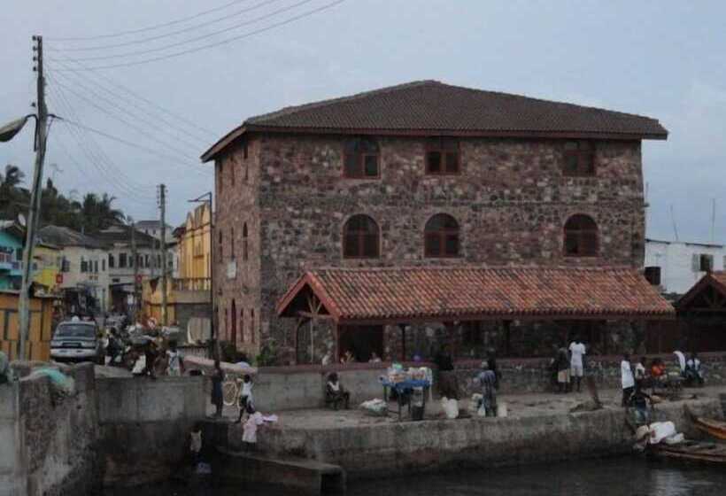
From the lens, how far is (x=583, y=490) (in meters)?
25.8

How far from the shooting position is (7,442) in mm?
18641

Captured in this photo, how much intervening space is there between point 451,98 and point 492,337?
9013 millimetres

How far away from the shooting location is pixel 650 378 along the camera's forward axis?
32.7m

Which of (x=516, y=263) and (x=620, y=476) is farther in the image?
(x=516, y=263)

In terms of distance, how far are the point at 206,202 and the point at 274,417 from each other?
3311cm

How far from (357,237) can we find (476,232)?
4.13m

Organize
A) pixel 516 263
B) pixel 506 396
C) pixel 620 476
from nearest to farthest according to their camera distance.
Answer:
1. pixel 620 476
2. pixel 506 396
3. pixel 516 263

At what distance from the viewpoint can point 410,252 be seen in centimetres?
3878

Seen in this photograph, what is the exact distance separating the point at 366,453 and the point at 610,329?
15823mm

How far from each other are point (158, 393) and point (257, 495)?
13.4 ft

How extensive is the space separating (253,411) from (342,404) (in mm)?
3295

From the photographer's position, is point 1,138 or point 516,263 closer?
point 1,138

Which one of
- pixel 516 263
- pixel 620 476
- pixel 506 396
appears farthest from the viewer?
pixel 516 263

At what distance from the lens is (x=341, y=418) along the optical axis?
92.1 feet

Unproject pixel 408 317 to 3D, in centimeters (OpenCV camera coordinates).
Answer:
(131, 200, 3384)

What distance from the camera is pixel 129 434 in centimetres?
2708

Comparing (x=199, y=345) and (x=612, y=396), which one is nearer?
(x=612, y=396)

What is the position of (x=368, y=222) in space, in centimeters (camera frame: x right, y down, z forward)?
(19, -83, 3853)

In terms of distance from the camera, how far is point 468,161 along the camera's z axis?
39.3m

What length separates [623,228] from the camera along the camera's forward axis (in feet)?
133

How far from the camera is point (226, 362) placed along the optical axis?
35.1 metres

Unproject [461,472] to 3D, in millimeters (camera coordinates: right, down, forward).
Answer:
(2317, 5267, 27547)
